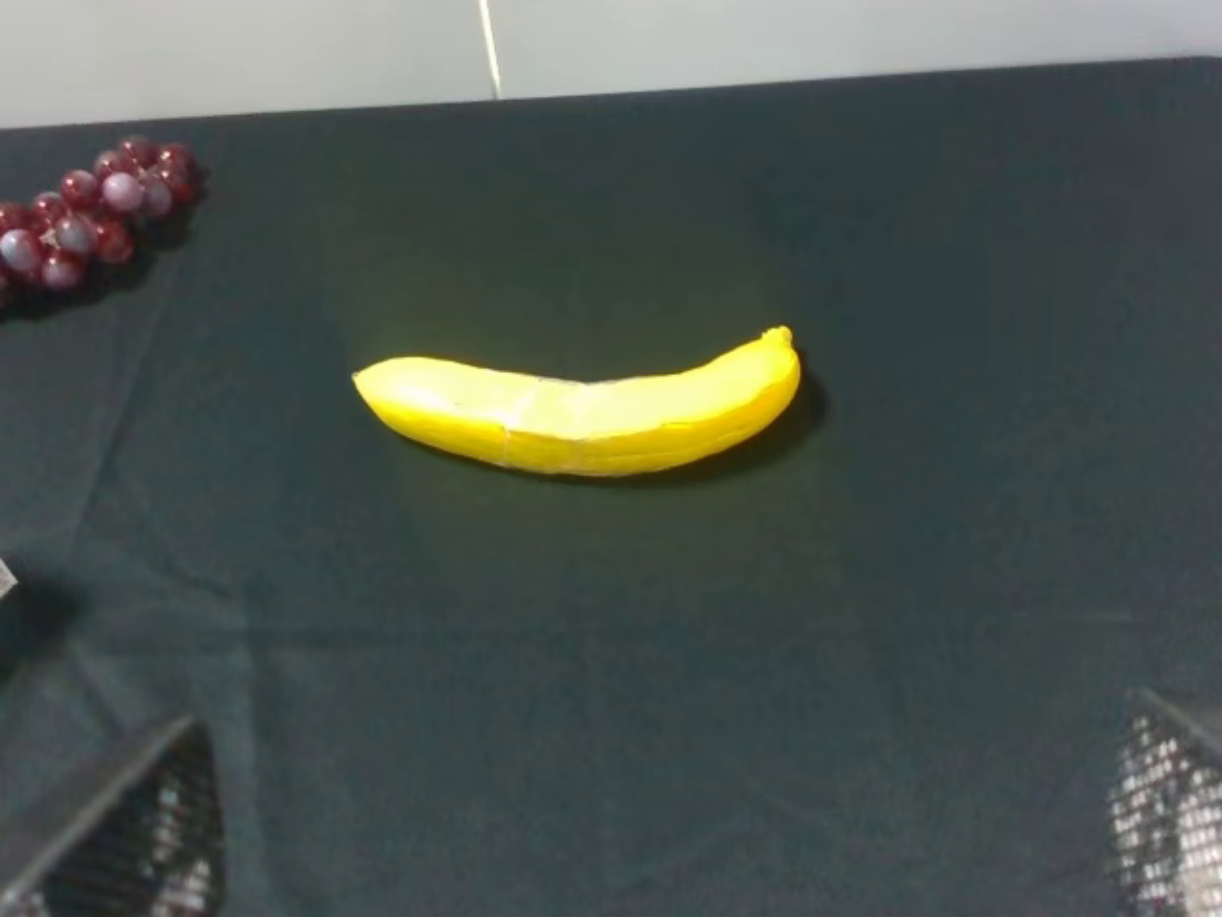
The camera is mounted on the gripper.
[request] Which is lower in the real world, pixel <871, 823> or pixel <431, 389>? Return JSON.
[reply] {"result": "pixel <871, 823>"}
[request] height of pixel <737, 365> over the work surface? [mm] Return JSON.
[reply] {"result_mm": 35}
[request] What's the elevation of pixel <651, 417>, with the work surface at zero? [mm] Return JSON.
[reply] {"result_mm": 34}
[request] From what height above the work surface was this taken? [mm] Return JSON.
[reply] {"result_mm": 366}
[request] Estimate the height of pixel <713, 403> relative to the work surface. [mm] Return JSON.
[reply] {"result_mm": 35}
